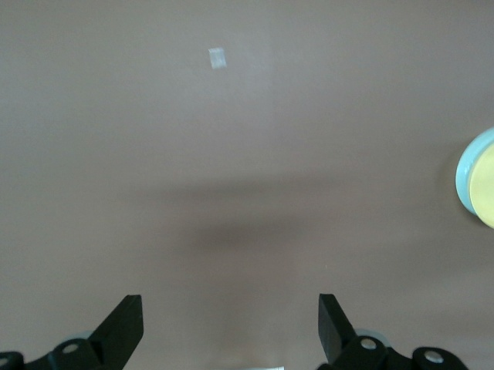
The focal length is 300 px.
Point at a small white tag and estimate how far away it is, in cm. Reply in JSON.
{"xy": [217, 54], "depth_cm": 50.3}
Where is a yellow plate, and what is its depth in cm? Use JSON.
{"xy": [482, 173], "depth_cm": 52.5}
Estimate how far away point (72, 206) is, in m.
0.559
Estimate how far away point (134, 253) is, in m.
0.584
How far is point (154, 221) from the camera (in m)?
0.569
